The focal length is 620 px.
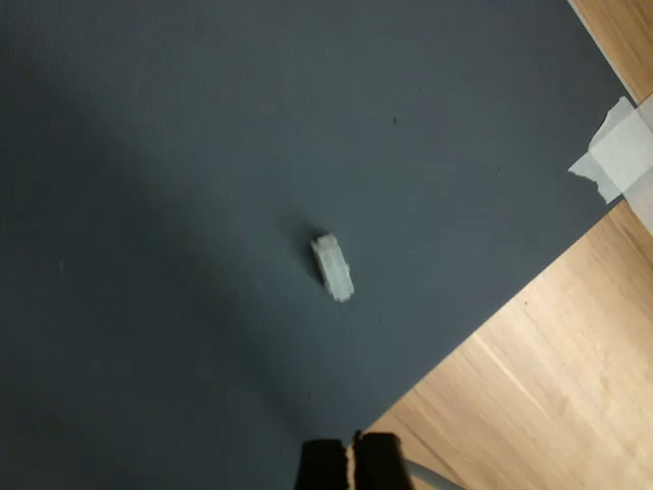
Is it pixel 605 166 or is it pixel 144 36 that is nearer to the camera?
pixel 144 36

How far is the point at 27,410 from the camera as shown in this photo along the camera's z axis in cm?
29.5

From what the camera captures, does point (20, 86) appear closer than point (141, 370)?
Yes

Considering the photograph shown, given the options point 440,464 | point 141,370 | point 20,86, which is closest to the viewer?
point 20,86

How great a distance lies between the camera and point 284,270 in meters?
0.30

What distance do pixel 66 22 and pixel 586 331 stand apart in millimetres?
296

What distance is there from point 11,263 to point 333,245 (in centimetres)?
14.3

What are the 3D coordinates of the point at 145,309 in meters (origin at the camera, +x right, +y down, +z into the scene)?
(-0.086, 0.030, 0.294)

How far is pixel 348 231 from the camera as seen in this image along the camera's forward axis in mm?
302

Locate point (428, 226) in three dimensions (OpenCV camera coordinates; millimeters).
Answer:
(50, -10, 309)

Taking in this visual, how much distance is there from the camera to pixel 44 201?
0.902 feet

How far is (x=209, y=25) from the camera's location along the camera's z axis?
0.885ft

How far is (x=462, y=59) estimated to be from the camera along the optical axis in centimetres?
29.2

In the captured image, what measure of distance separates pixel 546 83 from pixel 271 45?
0.438 ft

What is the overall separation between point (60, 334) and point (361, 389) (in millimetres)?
149

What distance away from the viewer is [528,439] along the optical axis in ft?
1.15

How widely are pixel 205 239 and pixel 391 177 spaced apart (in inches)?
3.68

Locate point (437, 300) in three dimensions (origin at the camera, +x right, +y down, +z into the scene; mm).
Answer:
(56, 28, 319)

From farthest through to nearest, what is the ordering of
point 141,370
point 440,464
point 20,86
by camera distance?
point 440,464, point 141,370, point 20,86

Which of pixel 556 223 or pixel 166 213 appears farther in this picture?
pixel 556 223

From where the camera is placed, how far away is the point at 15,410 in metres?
0.29

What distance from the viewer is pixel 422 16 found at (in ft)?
0.93

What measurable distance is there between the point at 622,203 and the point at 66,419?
0.980ft
